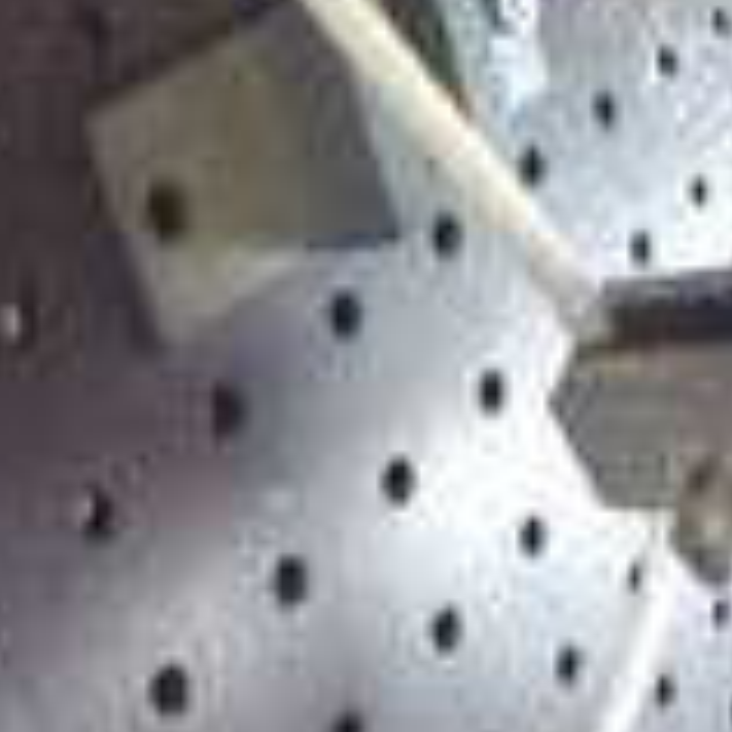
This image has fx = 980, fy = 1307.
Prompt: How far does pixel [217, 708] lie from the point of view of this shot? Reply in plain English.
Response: Seen from the camera, pixel [217, 708] lies at a depth of 15.2 centimetres.

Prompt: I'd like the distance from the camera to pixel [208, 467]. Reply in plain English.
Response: The range from the camera to pixel [208, 467] is 15.0 centimetres.

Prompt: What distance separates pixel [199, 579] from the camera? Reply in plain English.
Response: The range from the camera to pixel [199, 579] is 15.0 centimetres.

